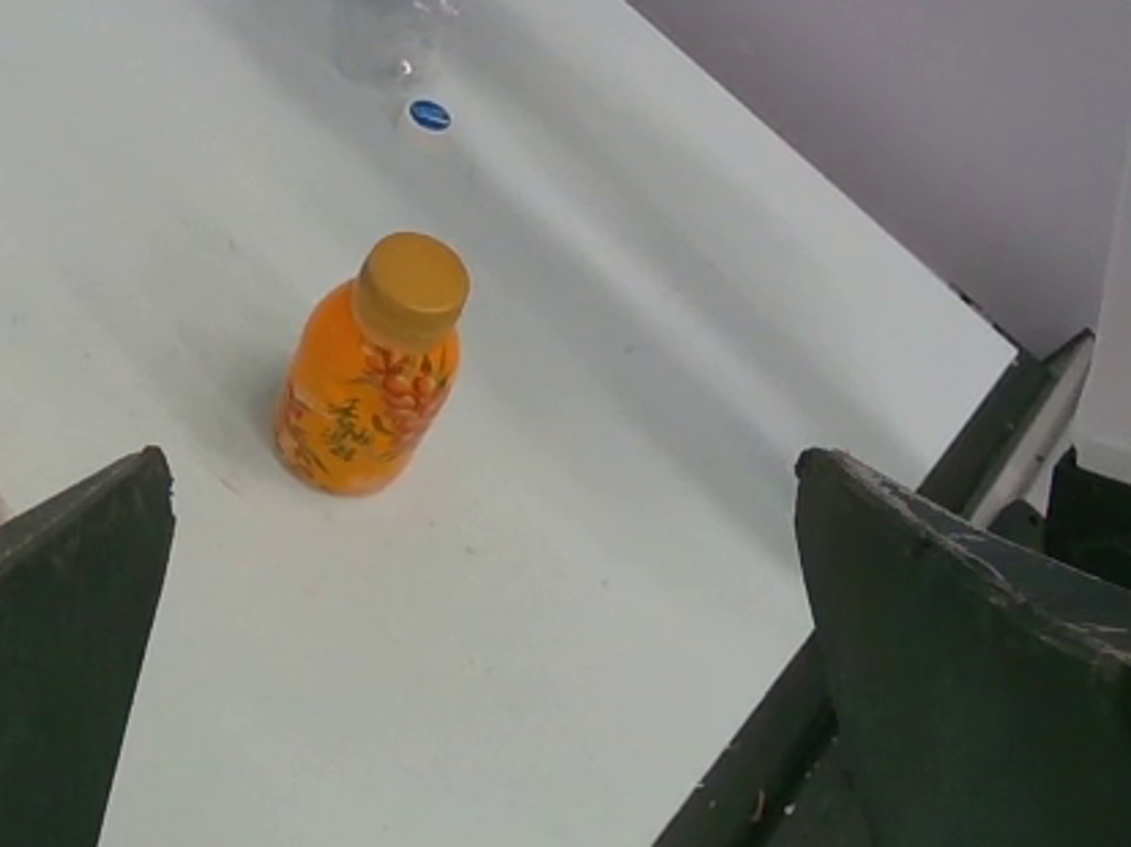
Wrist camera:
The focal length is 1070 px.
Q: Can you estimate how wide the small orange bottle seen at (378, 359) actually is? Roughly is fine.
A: Roughly 59 millimetres
